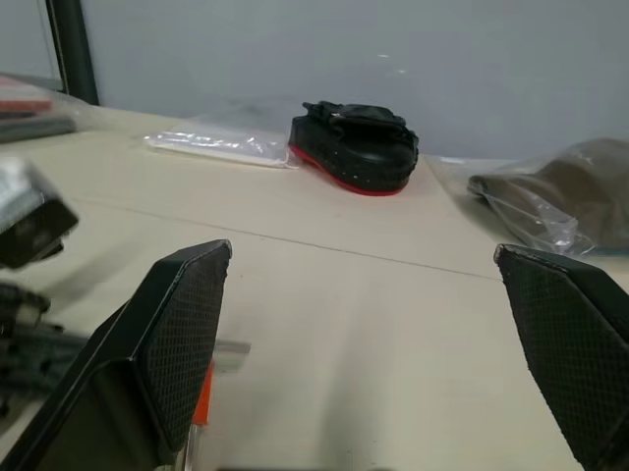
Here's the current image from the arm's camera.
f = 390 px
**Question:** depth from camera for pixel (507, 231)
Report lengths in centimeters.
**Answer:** 42 cm.

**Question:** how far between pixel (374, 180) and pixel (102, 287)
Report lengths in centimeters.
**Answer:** 33 cm.

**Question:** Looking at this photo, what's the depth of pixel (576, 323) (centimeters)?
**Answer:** 7 cm.

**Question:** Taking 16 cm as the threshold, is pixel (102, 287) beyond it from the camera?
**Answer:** Yes.

